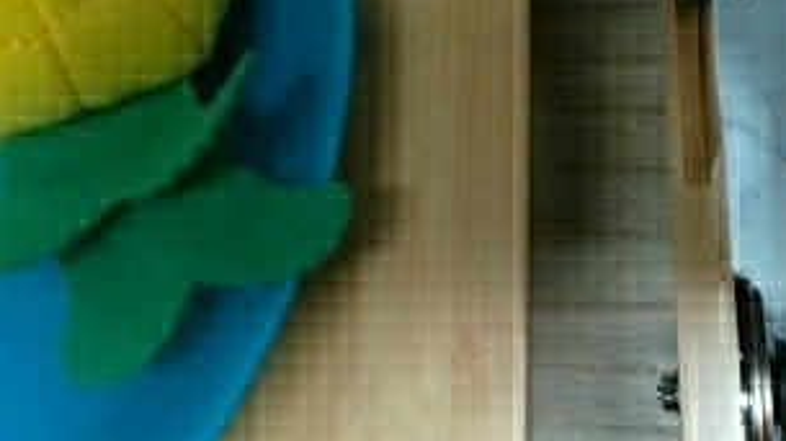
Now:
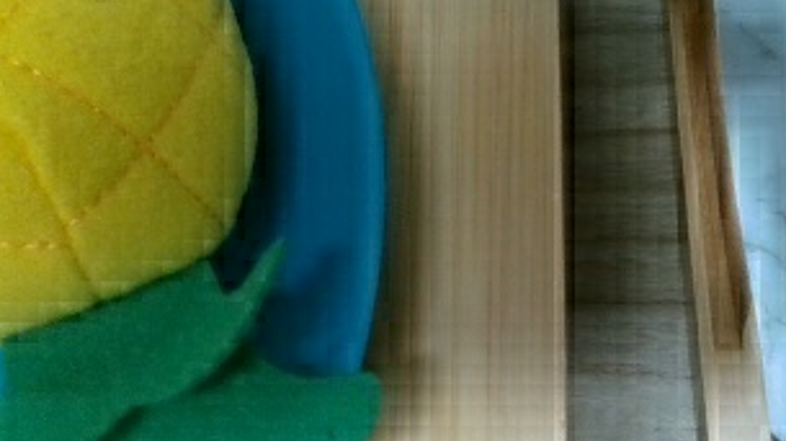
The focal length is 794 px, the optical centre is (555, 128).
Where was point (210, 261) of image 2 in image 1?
[189, 78]
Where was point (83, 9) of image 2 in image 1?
out of view
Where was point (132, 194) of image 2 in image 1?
[110, 3]
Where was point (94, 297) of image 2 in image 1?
[79, 105]
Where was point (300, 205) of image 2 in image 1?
[276, 34]
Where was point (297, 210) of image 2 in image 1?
[274, 39]
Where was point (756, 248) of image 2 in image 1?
[735, 125]
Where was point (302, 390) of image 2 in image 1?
[276, 195]
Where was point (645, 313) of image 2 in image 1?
[630, 178]
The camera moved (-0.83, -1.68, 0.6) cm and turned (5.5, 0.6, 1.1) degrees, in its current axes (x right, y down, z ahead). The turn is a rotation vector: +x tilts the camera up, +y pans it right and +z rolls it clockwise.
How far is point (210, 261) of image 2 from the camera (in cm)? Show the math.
Same point in image 1: (189, 78)
Lens distortion: small
Without the rotation = (189, 78) rotated by (-5.5, -0.6, -1.1) degrees = (179, 161)
Shift in y = 161 - 261 = -100 px
Pixels from centre = 161 - 128 = 33 px
Depth = (focal length * move down - pixels from centre * move ahead) / shift = (794 * (-1.68) - 33 * 0.6) / (-100) = (-1333.92 - 19.8) / (-100) = -1353.72 / (-100) = 13.5 cm
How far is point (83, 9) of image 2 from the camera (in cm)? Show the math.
Same point in image 1: out of view, so can't triangulate
Depth by eye ≈ 11.9 cm
